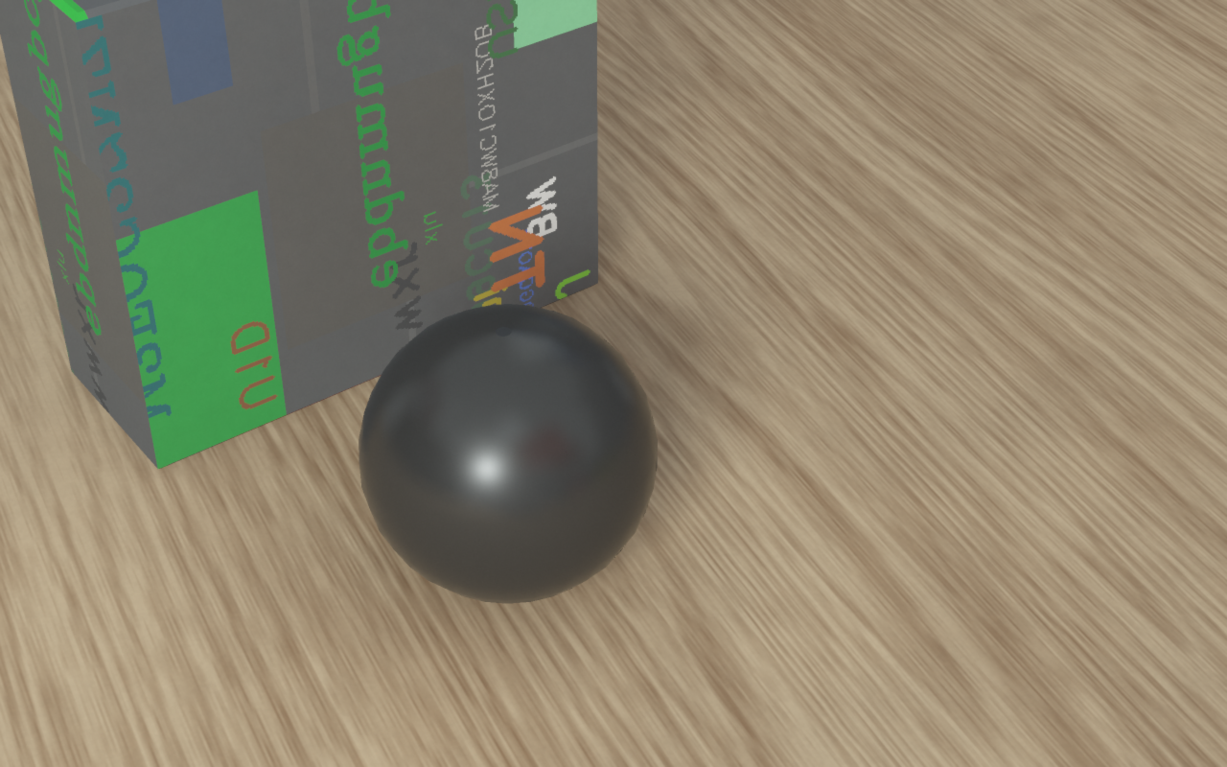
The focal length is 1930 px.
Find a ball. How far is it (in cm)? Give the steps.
Location: (508, 453)
Edges: (402, 558), (613, 348)
Apparent span = sqrt((613 - 402)^2 + (558 - 348)^2) = 298 px
Physical span: about 3.9 cm
Distance from the camera = focal length * physical span / apparent span = 1930 * 3.9 / 298 = 25.3 cm
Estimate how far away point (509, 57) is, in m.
0.29
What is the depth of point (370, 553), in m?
0.27
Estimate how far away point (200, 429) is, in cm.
28.6
